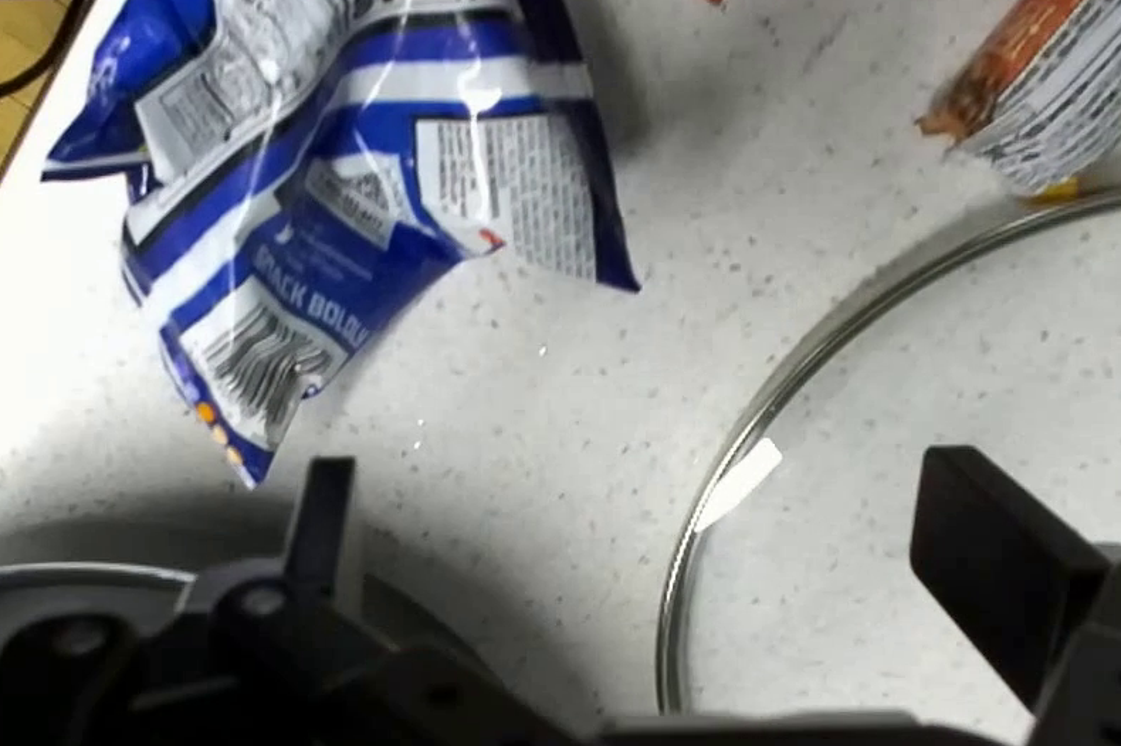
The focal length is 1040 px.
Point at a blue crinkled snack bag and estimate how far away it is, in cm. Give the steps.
Pixel: (376, 146)
Opposite edges: (121, 238), (567, 10)
Apparent size = sqrt((567 - 121)**2 + (238 - 10)**2) = 501 px
True size ~ 12.5 cm
Depth = focal length * true size / apparent size = 1040 * 12.5 / 501 = 25.9 cm
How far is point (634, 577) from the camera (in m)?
0.326
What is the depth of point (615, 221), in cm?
24.9
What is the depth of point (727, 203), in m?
0.284
